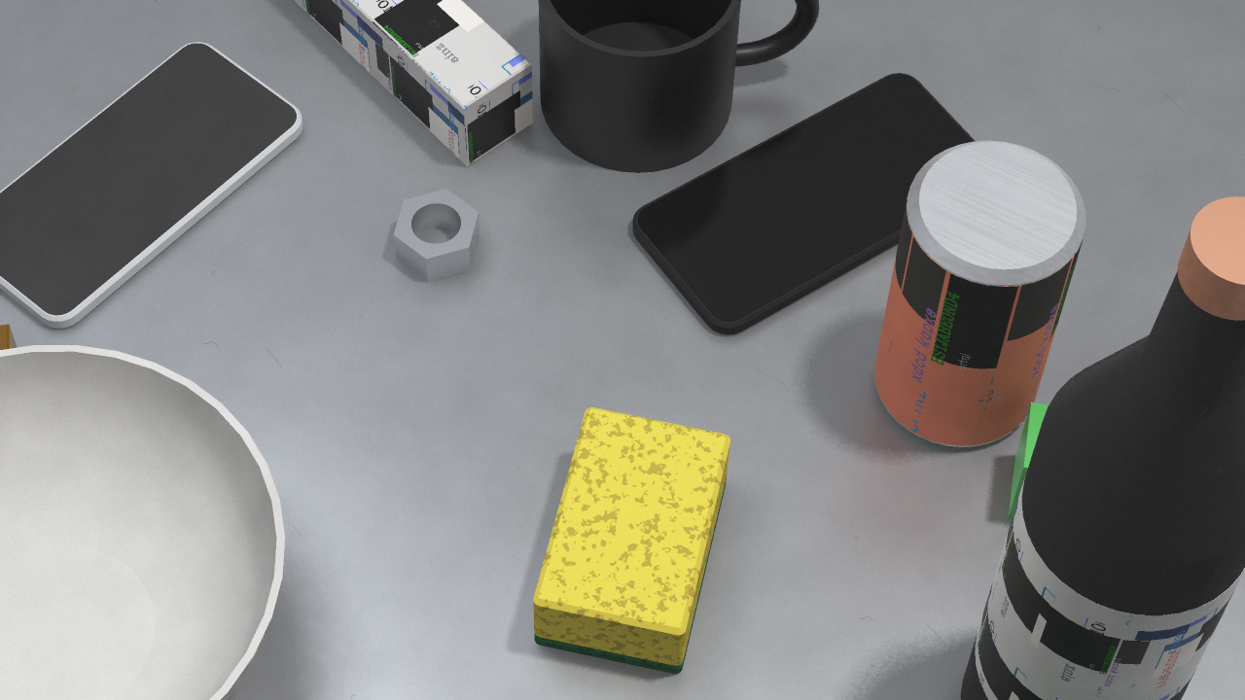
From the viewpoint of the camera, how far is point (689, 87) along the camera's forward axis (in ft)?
3.347

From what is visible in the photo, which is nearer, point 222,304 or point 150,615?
point 150,615

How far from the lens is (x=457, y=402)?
99.5cm

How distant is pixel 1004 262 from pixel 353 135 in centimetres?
31.8

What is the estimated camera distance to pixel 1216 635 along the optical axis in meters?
0.943

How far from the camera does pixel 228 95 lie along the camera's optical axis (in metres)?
1.069

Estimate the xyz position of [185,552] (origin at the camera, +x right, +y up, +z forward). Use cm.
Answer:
(-16.8, -7.8, 94.2)

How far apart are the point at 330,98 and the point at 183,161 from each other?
0.073 m

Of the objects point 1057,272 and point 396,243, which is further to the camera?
point 396,243

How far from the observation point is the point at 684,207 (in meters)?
1.040

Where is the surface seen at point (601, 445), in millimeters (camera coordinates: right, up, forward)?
(-8, -37, 943)

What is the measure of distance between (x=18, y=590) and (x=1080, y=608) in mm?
407

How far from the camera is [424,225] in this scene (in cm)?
103.8

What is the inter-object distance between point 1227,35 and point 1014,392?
25.0 cm

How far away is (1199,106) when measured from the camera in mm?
1086

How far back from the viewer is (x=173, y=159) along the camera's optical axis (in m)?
1.049

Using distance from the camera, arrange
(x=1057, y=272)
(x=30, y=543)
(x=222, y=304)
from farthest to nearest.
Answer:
(x=222, y=304) > (x=30, y=543) > (x=1057, y=272)
